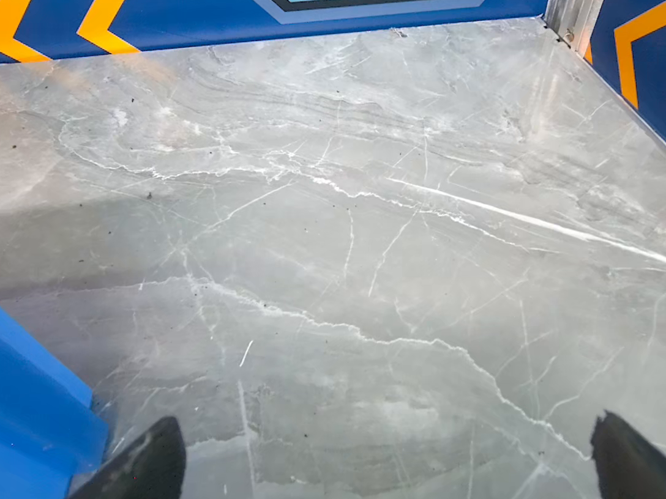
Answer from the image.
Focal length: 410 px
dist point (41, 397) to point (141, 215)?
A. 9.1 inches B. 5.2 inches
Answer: B.
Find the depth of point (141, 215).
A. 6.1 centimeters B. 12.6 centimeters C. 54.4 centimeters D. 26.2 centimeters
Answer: D.
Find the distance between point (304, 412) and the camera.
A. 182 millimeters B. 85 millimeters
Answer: A.
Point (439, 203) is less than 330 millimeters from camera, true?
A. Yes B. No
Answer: A.
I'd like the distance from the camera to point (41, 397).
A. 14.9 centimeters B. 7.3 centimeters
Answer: A.
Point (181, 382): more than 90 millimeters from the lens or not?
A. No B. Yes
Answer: B.
